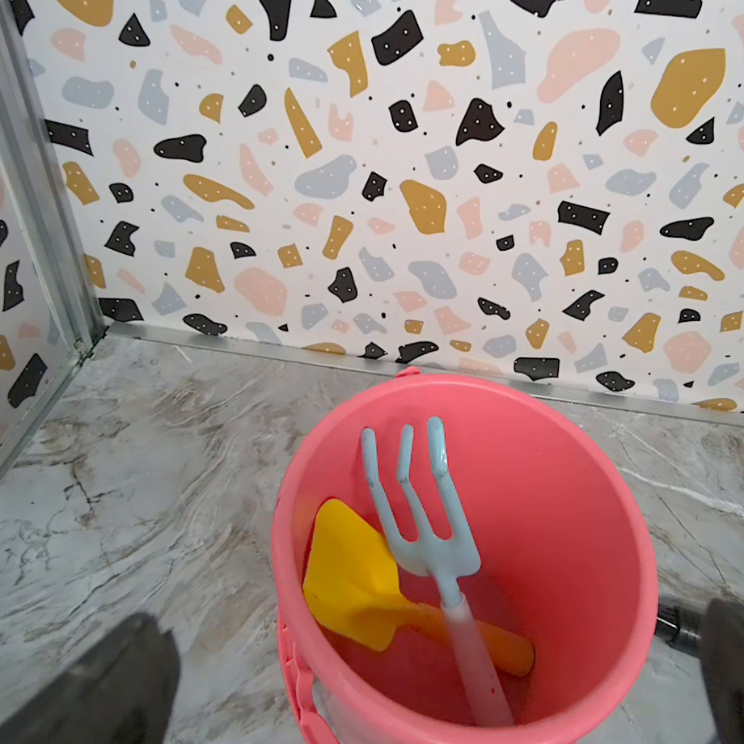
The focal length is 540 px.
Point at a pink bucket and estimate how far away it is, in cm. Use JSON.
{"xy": [564, 581], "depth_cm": 37.3}
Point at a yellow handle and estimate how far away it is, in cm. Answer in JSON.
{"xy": [509, 648], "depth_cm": 38.9}
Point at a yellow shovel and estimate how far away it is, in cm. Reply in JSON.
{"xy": [359, 605], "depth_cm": 34.5}
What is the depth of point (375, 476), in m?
0.346
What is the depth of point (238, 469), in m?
0.500
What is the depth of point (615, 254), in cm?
56.9
